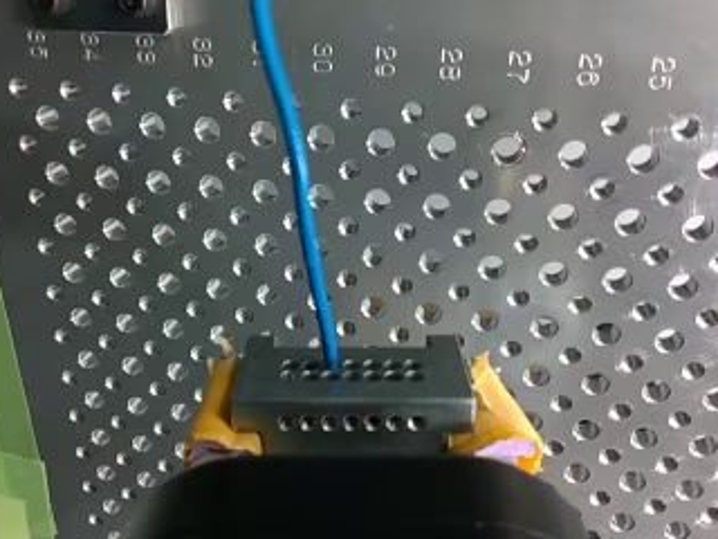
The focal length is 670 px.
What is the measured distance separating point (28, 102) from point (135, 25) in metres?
0.06

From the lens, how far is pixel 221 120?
0.23m

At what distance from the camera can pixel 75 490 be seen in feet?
1.03

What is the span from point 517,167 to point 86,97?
148 millimetres

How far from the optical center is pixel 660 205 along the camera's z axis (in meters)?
0.21

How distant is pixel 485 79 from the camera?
20.8cm

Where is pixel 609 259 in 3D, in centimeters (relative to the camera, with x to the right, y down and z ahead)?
(8.1, -0.3, 22.3)

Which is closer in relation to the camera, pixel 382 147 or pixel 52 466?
pixel 382 147

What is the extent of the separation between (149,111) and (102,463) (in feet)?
0.55

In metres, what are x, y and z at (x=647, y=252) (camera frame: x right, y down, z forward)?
(0.093, -0.005, 0.221)

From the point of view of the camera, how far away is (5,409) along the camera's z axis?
0.994 feet

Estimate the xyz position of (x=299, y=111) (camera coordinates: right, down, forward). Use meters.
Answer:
(-0.020, -0.052, 0.222)

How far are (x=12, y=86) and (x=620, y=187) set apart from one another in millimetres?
209

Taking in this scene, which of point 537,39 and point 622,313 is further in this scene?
point 622,313

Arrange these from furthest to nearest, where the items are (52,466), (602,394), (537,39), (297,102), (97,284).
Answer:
(52,466), (97,284), (602,394), (297,102), (537,39)

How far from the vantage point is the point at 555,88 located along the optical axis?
0.674 ft

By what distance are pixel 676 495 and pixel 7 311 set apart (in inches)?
10.81

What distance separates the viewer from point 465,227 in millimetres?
228

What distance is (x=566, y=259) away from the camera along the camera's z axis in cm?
22.5

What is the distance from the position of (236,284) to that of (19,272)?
0.09 m

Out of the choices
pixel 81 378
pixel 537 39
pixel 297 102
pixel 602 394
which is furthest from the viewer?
pixel 81 378

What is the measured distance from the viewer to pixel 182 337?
0.27 m

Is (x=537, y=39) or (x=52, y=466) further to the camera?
(x=52, y=466)
